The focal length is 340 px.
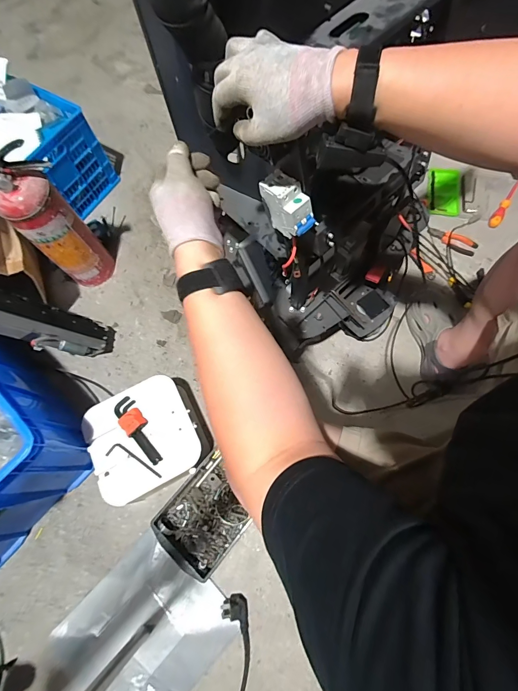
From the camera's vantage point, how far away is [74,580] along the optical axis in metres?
0.829

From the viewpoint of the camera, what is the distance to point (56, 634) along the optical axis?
0.801 m

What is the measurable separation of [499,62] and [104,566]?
110.8cm

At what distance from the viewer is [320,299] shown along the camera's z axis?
82.2 cm

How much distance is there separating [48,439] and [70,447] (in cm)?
6.2

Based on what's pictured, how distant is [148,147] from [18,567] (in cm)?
135.2

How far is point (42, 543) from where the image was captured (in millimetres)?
857

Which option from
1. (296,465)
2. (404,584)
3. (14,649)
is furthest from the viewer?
(14,649)

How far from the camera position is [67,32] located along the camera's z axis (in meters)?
1.489

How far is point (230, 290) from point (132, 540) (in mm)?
783

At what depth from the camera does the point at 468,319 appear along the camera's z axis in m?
0.709

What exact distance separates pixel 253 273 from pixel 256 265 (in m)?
0.011

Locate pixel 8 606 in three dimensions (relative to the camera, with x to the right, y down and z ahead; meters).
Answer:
(-0.579, 0.602, 0.827)

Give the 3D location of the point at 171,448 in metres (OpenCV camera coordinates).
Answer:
(-0.201, 0.235, 0.799)

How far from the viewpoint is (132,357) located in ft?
3.268

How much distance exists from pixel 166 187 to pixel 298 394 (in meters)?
0.252

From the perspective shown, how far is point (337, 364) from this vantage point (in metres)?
0.947

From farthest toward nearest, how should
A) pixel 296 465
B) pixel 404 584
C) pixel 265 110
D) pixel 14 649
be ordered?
pixel 14 649
pixel 265 110
pixel 296 465
pixel 404 584

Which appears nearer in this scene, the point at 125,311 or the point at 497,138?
the point at 497,138

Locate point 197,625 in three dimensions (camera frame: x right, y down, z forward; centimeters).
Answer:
(-13.5, 61.7, 77.9)

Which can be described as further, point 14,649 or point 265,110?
point 14,649

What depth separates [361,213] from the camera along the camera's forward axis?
553 mm
